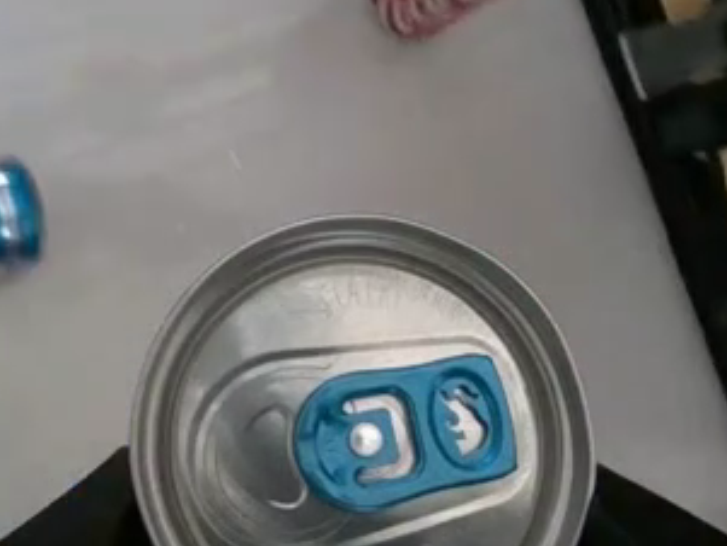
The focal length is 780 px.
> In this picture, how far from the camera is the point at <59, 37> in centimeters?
roughly 39.2 cm
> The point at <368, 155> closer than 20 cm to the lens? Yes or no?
no
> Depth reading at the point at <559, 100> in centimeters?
roughly 62.3 cm
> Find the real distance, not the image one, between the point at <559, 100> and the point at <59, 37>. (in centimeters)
roughly 37.7 cm
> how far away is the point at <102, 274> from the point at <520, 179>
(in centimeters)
roughly 31.9 cm
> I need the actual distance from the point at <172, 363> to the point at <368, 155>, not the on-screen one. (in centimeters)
roughly 42.7 cm
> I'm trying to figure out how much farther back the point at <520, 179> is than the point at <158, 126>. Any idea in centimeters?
roughly 16.6 cm
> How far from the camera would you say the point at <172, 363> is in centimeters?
roughly 8.4 cm
